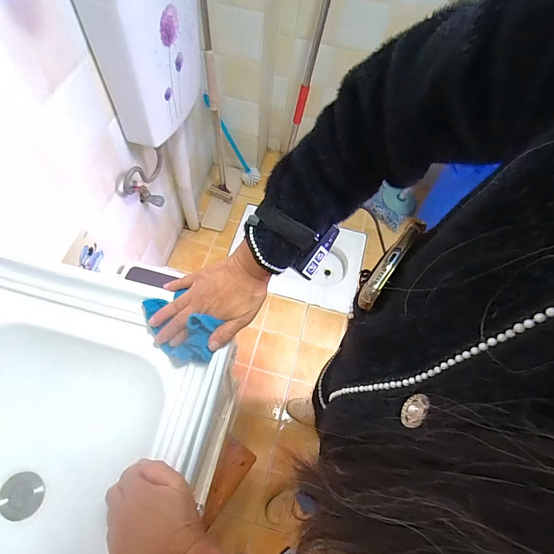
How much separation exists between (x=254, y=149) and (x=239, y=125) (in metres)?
0.14

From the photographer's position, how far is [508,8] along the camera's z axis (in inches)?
7.47

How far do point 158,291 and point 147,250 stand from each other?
88.5cm

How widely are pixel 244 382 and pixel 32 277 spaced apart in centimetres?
90.5

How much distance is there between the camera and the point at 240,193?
1.74 m

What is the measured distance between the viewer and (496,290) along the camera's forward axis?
169 millimetres

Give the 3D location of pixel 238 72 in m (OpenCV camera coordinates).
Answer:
(-0.146, -0.751, 1.337)

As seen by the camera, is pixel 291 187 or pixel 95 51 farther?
pixel 95 51

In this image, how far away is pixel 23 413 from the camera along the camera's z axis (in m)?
0.50

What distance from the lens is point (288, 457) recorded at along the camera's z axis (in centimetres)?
115.8

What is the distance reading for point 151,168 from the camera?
1.06 metres

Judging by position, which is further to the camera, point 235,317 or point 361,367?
point 235,317

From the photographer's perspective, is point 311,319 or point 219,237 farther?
point 219,237

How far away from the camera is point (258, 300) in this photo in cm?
41.0

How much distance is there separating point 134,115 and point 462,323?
0.94m

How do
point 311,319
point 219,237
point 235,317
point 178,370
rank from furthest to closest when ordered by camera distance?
point 219,237
point 311,319
point 178,370
point 235,317

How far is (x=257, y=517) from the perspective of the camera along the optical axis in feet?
3.54

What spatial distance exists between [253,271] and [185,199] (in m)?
1.17

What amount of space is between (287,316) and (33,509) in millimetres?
1013

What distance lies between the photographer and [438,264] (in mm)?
190

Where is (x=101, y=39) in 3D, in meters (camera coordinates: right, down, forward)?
(-0.354, -0.475, 0.719)

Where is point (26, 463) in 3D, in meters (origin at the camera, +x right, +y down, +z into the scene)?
(-0.373, 0.278, 0.491)

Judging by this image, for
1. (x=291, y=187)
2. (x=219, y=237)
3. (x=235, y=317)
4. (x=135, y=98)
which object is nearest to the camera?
(x=291, y=187)
